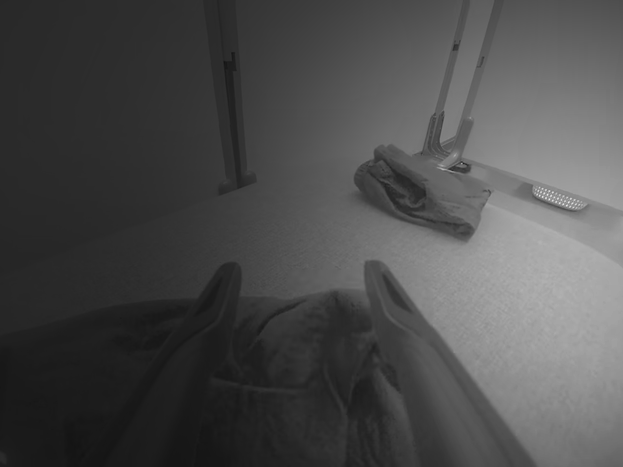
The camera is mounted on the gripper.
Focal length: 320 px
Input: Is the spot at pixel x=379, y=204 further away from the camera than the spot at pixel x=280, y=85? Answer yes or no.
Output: No.
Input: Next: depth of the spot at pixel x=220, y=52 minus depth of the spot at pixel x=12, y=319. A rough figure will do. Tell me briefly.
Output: Something like 387 mm.
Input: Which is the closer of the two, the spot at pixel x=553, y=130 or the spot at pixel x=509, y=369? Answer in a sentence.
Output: The nearer one is the spot at pixel x=509, y=369.
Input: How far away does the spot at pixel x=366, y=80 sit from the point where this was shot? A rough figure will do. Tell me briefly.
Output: 953 mm from the camera.
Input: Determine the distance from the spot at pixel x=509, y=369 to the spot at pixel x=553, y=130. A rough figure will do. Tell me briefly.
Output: Around 1140 mm.
